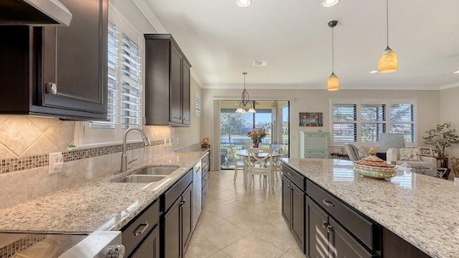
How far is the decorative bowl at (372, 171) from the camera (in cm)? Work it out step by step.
Opposite edges: (353, 169), (396, 173)
Physical size ≈ 32.9 cm
Size in the image = √((396 - 353)² + (173 - 169)²) = 43 px
Focal length ≈ 200 px
Distance = focal length · physical size / size in the image = 200 · 32.9 / 43 = 153.0 cm
